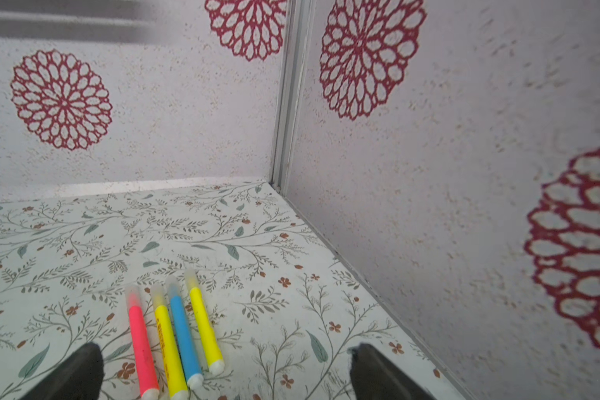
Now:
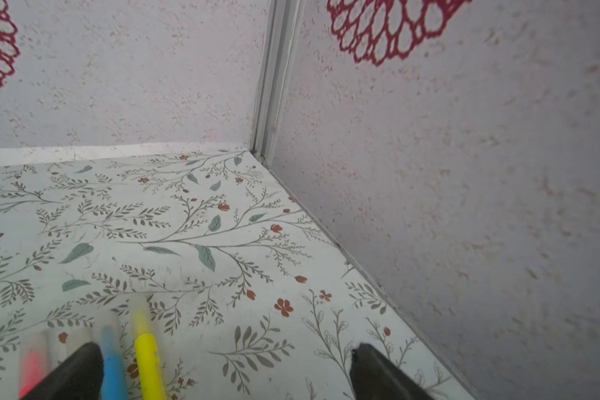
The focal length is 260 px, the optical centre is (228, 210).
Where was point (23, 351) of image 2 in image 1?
[126, 295]
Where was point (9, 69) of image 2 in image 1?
[104, 131]
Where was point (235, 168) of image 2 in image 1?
[256, 194]
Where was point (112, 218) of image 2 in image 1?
[169, 227]
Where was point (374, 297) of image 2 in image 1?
[351, 279]
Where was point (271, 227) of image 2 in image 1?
[280, 235]
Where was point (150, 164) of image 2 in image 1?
[192, 192]
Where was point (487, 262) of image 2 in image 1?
[427, 251]
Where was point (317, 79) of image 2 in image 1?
[316, 128]
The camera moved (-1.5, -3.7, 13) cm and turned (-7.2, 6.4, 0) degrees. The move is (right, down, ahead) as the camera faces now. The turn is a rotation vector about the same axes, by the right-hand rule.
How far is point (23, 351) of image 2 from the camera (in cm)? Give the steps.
Same point in image 1: (126, 295)
Lens distortion: small, but non-square pixels can throw off triangulation
Estimated depth ≈ 18.4 cm
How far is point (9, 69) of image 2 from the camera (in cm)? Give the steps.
Same point in image 1: (104, 131)
Lens distortion: small, but non-square pixels can throw off triangulation
Estimated depth ≈ 35.8 cm
